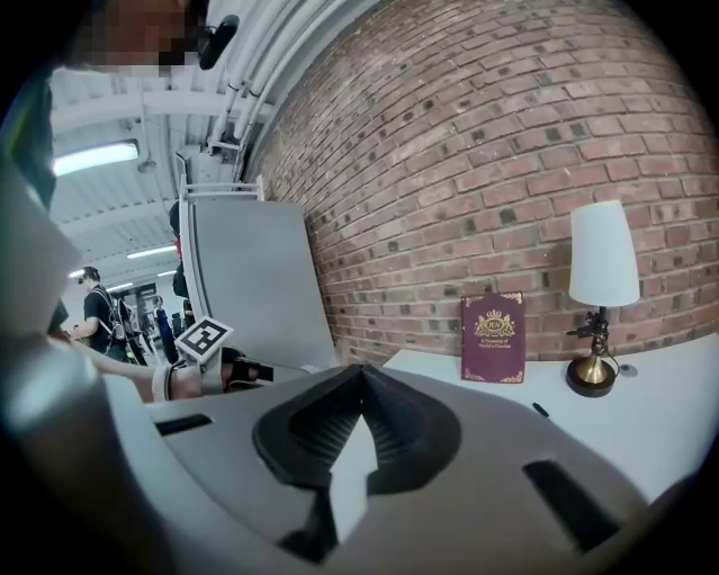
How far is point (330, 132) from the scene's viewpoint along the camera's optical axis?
63.1 centimetres

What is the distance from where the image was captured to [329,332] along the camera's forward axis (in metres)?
0.859

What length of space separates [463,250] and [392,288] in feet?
0.931

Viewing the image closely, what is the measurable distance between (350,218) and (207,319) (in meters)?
0.620

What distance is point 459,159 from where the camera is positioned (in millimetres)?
358

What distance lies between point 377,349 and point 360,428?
0.441 meters

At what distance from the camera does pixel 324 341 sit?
83.4 centimetres

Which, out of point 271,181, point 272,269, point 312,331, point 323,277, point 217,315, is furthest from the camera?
point 271,181

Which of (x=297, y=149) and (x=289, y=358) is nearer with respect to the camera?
(x=289, y=358)

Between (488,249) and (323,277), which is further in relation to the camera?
(323,277)

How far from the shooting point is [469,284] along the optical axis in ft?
1.428

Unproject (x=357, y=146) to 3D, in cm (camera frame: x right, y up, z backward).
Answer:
(-0.9, 57.0, -56.4)

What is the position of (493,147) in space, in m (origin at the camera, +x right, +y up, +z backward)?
(0.349, 0.360, -0.289)

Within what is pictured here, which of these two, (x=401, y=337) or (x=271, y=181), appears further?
(x=271, y=181)

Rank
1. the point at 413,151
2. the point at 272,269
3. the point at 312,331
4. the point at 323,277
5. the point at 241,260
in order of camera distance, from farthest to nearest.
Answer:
1. the point at 323,277
2. the point at 312,331
3. the point at 272,269
4. the point at 241,260
5. the point at 413,151

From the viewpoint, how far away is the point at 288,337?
2.302 ft

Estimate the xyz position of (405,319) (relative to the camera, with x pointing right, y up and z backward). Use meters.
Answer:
(0.173, -0.119, -0.616)

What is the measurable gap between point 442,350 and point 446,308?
15.7 cm

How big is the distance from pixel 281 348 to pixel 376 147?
0.889 m

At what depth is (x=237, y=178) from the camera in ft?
5.041

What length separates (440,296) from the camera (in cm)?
50.5

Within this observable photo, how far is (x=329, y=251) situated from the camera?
0.830m

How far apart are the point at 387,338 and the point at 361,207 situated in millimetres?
548
